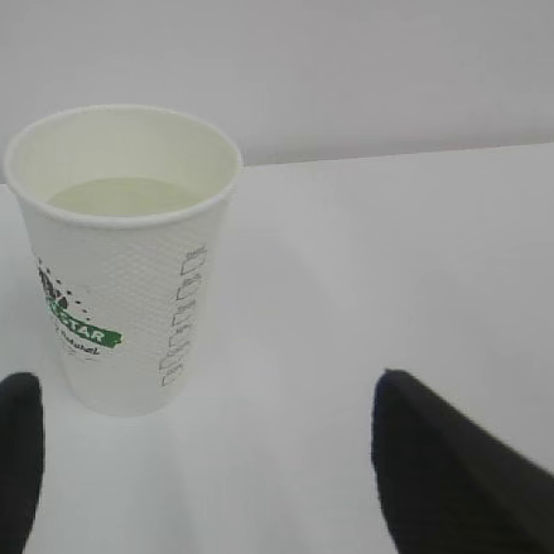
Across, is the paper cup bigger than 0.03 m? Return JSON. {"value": true}
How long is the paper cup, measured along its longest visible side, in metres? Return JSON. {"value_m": 0.122}
